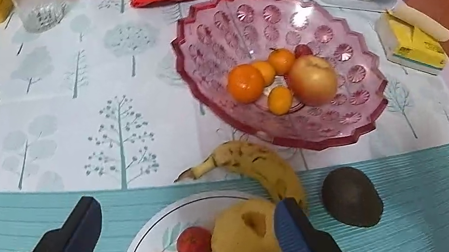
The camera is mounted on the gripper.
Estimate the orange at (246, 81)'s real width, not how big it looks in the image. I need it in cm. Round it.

5

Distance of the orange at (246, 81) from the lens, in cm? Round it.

34

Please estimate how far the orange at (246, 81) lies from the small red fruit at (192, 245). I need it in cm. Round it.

19

